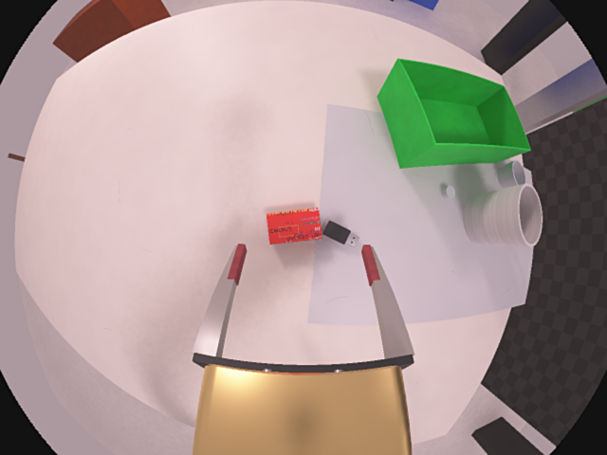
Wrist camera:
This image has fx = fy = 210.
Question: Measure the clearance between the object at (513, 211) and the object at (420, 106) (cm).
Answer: 4.6

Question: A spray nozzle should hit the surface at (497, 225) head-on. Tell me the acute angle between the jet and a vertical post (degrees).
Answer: 90

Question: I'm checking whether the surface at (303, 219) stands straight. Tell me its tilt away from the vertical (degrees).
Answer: 90

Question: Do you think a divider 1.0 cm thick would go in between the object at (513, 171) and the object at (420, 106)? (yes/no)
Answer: No.

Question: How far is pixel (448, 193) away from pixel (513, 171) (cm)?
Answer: 17.5

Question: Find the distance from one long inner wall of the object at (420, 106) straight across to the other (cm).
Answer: 10.1

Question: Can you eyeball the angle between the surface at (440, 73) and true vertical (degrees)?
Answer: 0

